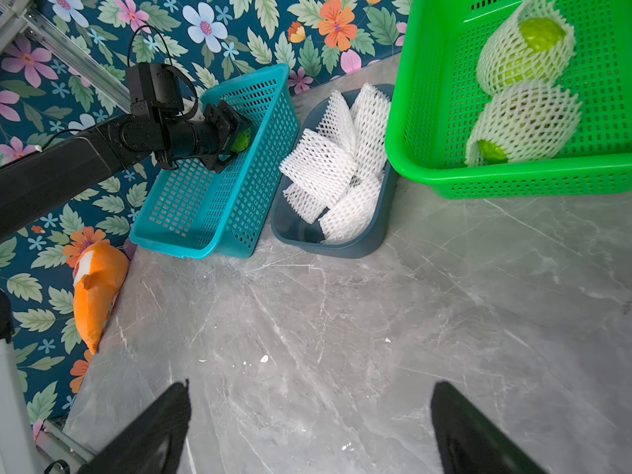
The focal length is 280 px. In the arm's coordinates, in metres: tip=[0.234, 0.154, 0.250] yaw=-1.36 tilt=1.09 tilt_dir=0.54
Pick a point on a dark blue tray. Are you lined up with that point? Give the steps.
Dark blue tray: pixel (296, 228)
Spot straight below the gripper: (431, 411)
Error right in the picture ~ -0.147 m
Error up in the picture ~ 0.236 m
Picture right, in the arm's axes = (cos(yaw), sin(yaw)) = (cos(-1.36), sin(-1.36)) = (0.209, -0.978)
Picture up, in the arm's axes = (-sin(yaw), cos(yaw)) = (0.978, 0.209)
Move = error right * picture right + error up * picture up = -0.147 * (0.209, -0.978) + 0.236 * (0.978, 0.209) = (0.200, 0.193) m
Target = tip + move = (0.234, 0.154) + (0.200, 0.193) = (0.434, 0.347) m
Length of the move = sqrt(0.200**2 + 0.193**2) = 0.278 m
Lined up (within 0.02 m)? 0.278 >= 0.02, so no
